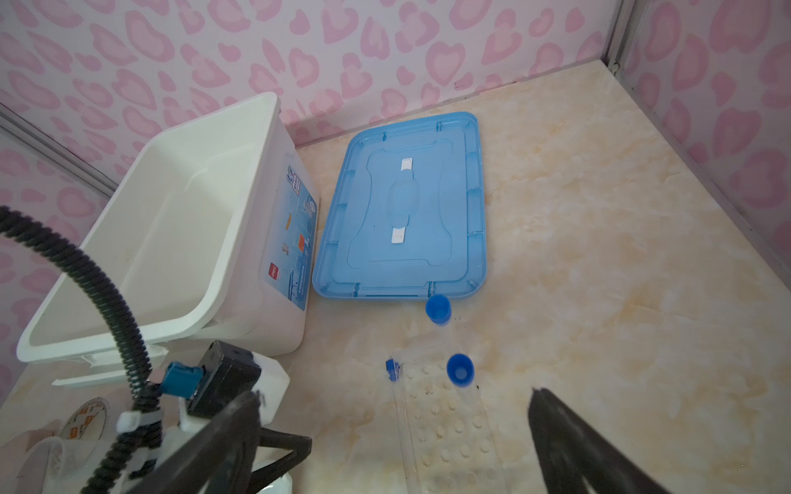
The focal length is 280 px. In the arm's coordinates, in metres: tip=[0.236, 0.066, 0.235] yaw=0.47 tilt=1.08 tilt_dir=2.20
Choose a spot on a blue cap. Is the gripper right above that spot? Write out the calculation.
Blue cap: at (438, 306)
Where the gripper would land: (458, 430)
Gap right in the image ≈ 0.011 m, after correcting for the viewing angle (in raw pixels, the point is left of the landing spot)
Gap up in the image ≈ 0.059 m
Image right, in the arm's axes = (cos(yaw), sin(yaw)) = (cos(0.47), sin(0.47)) = (0.892, 0.453)
Image up, in the arm's axes = (-sin(yaw), cos(yaw)) = (-0.453, 0.892)
Move = gap right · image right + gap up · image up = 0.011 · (0.892, 0.453) + 0.059 · (-0.453, 0.892) = (-0.017, 0.058) m
Goal = tip + move = (0.236, 0.066) + (-0.017, 0.058) = (0.219, 0.124) m
Distance to move = √((-0.017)² + 0.058²) = 0.060 m
Lined up (within 0.02 m)? 0.060 ≥ 0.02, so no
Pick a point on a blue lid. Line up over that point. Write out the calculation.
Blue lid: at (402, 245)
Where the gripper would land: (458, 430)
Gap right in the image ≈ -0.050 m
Gap up in the image ≈ 0.214 m
Image right, in the arm's axes = (cos(yaw), sin(yaw)) = (cos(0.47), sin(0.47)) = (0.892, 0.453)
Image up, in the arm's axes = (-sin(yaw), cos(yaw)) = (-0.453, 0.892)
Move = gap right · image right + gap up · image up = -0.050 · (0.892, 0.453) + 0.214 · (-0.453, 0.892) = (-0.142, 0.168) m
Goal = tip + move = (0.236, 0.066) + (-0.142, 0.168) = (0.094, 0.234) m
Distance to move = √((-0.142)² + 0.168²) = 0.220 m
Lined up to begin with (within 0.02 m)? 0.220 ≥ 0.02, so no
